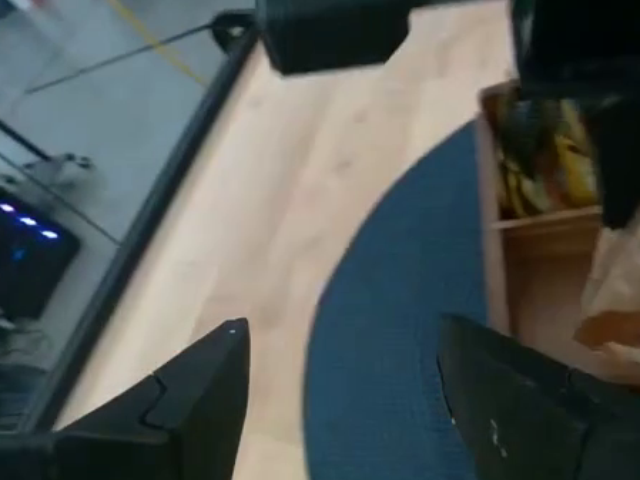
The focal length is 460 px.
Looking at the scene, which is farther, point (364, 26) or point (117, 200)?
point (117, 200)

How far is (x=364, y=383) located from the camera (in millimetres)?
266

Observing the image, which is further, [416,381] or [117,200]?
[117,200]

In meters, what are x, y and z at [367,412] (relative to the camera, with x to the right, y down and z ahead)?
(0.026, 0.096, 0.256)

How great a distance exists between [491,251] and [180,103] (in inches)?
107.76

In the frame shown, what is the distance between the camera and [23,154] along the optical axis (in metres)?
2.979

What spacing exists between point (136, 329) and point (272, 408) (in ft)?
0.568

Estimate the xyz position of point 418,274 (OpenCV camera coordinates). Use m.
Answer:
(0.060, 0.021, 0.288)

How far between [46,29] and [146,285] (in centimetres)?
601.0

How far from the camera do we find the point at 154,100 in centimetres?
288.3

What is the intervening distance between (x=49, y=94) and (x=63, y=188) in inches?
71.18

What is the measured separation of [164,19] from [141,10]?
62.8 cm

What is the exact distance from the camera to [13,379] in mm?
1451

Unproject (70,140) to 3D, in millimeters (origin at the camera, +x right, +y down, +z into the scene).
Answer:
(-1797, -718, 3224)

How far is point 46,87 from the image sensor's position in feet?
13.879

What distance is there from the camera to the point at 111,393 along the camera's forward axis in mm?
366

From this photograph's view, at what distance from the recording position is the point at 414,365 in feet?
0.848

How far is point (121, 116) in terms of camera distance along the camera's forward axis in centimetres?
301.5

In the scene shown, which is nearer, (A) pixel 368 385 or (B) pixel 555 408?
(B) pixel 555 408

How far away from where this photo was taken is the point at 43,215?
2.247 meters

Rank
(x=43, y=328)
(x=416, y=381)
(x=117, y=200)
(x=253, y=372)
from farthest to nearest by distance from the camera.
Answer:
1. (x=117, y=200)
2. (x=43, y=328)
3. (x=253, y=372)
4. (x=416, y=381)

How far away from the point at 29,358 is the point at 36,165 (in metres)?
1.479

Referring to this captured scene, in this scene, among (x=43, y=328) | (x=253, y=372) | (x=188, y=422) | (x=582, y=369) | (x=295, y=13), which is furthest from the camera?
(x=43, y=328)
